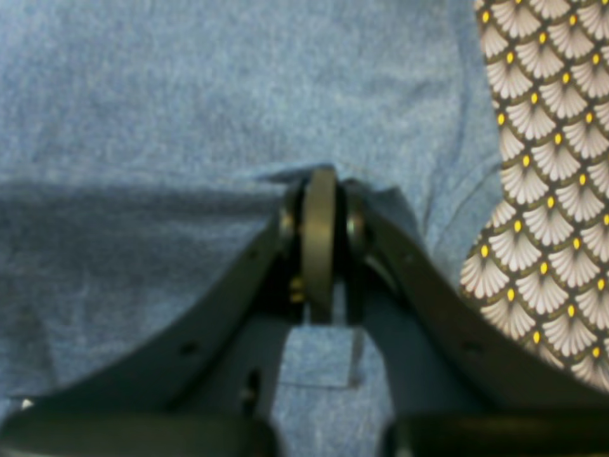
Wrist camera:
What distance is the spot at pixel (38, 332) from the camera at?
about 0.153 m
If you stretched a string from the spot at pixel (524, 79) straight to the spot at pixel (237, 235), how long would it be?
about 0.194 m
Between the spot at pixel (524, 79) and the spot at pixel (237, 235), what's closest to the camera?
the spot at pixel (237, 235)
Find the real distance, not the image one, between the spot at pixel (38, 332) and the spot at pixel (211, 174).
about 0.096 m
